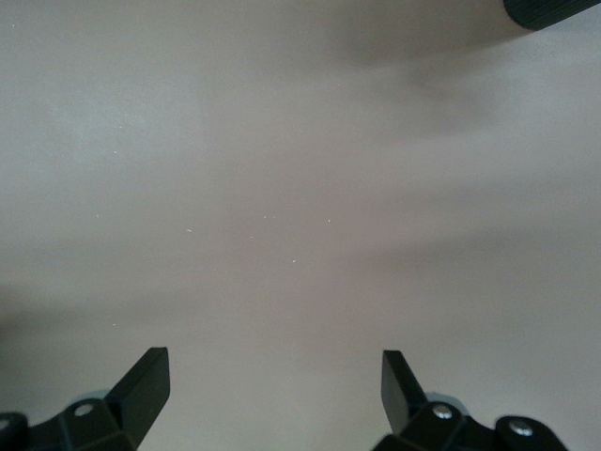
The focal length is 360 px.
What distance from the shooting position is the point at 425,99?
0.48m

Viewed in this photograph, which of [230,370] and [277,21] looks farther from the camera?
[230,370]

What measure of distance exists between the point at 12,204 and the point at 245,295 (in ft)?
1.16

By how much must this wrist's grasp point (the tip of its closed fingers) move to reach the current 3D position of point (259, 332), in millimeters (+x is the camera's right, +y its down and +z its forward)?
(-55, 101, 392)

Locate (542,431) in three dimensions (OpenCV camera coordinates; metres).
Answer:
(0.063, 0.053, 0.094)

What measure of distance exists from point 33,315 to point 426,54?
2.223 feet

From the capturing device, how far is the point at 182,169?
1.639ft

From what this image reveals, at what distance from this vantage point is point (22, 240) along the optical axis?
20.48 inches

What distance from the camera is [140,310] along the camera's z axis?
54.7 cm

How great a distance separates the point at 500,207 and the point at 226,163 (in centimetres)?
38.9

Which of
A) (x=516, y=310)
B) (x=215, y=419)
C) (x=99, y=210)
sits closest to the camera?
(x=99, y=210)

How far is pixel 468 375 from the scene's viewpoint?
57.3cm

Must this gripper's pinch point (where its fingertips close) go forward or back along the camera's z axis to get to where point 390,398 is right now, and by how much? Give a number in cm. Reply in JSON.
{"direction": "back", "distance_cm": 2.7}

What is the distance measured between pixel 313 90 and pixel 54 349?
21.72 inches

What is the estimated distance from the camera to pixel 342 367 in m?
0.57

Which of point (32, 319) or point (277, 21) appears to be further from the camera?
point (32, 319)

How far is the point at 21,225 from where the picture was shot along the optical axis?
1.691 feet

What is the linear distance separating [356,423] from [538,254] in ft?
1.28

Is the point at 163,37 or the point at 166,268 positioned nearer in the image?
the point at 163,37

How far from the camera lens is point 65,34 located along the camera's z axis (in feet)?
1.51

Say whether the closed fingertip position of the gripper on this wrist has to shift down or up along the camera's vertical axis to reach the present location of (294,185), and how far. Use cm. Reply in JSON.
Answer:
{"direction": "up", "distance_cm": 11.7}

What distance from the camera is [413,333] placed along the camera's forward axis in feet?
1.82

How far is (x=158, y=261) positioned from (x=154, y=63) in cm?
27.0

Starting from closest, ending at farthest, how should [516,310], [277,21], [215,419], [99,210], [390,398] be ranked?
[390,398]
[277,21]
[99,210]
[516,310]
[215,419]

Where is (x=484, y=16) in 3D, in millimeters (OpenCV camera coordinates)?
(231, -268, 458)

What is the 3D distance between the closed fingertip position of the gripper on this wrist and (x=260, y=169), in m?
0.37

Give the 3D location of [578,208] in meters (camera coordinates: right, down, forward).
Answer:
(0.394, -0.027, 0.514)
